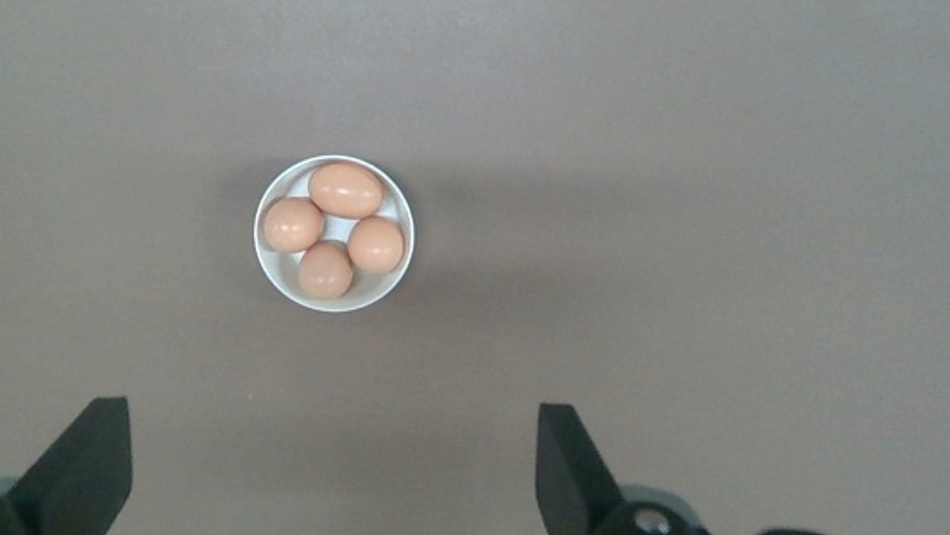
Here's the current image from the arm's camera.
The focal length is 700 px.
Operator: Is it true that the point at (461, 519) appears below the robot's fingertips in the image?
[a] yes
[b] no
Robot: a
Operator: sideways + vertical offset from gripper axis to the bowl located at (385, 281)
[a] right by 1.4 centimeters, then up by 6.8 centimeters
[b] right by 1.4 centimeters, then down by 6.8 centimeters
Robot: b
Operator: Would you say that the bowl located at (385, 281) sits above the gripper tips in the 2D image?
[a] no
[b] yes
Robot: b
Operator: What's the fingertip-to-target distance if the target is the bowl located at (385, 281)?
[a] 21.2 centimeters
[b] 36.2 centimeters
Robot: b
